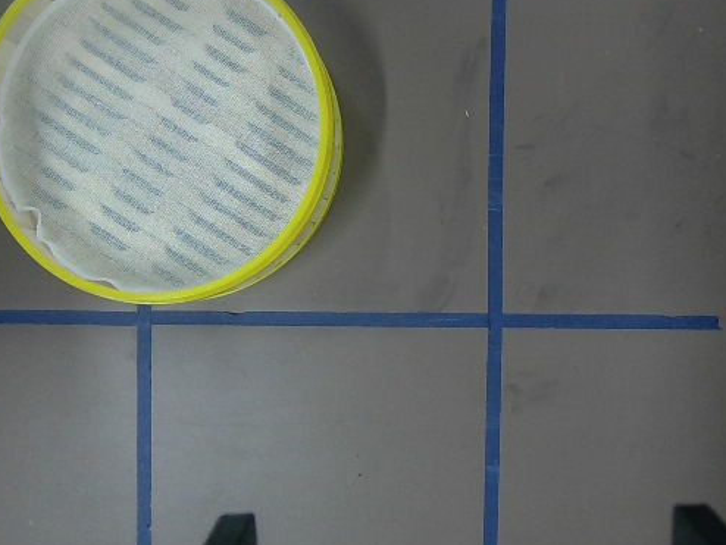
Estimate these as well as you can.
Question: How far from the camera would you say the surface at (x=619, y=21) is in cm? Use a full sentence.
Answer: The depth of the surface at (x=619, y=21) is 44.4 centimetres.

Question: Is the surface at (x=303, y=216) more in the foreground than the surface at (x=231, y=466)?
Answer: Yes

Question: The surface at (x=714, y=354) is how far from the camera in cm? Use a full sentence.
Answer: The surface at (x=714, y=354) lies at roughly 44.7 centimetres from the camera.

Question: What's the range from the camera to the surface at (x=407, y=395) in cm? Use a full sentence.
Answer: Relative to the camera, the surface at (x=407, y=395) sits at a depth of 46.8 centimetres.

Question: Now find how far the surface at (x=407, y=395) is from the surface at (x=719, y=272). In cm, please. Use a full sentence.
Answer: The segment joining the surface at (x=719, y=272) and the surface at (x=407, y=395) has a length of 22.9 centimetres.

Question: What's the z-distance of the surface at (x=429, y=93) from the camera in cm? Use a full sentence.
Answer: The photo places the surface at (x=429, y=93) at a depth of 45.7 centimetres.

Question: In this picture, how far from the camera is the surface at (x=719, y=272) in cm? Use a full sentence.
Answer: Relative to the camera, the surface at (x=719, y=272) sits at a depth of 44.5 centimetres.

